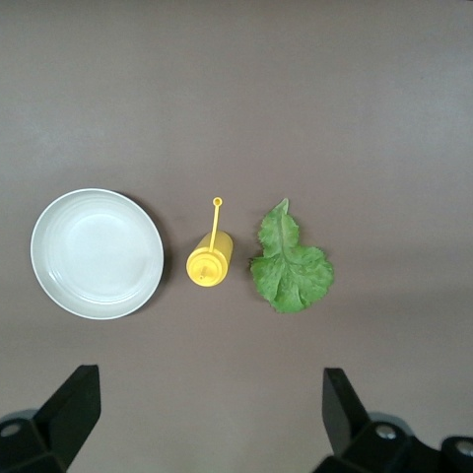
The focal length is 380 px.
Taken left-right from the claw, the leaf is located 3.7 in right.
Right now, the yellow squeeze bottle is 10.6 in from the gripper tips.
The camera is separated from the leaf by 22.6 in.
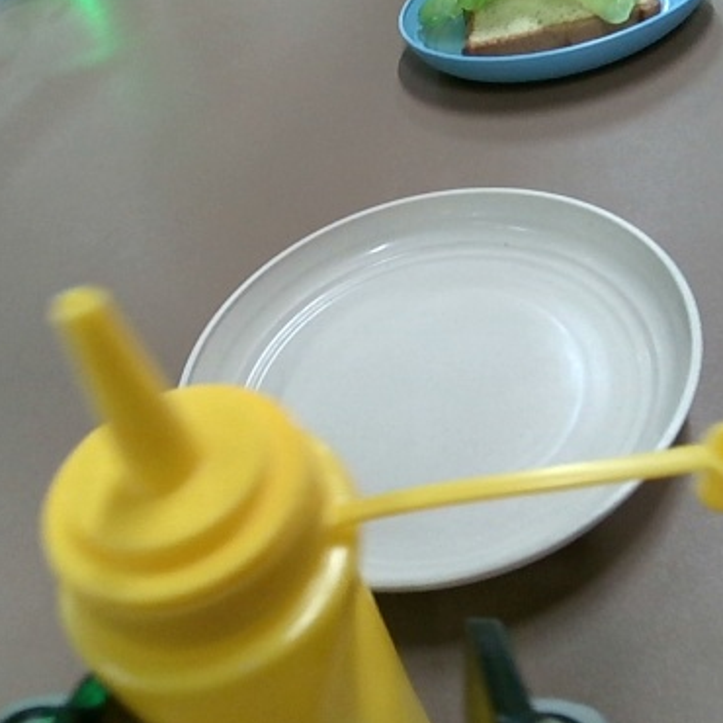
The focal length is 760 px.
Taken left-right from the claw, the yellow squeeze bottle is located 0.4 in left.
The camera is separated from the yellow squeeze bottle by 3.9 in.
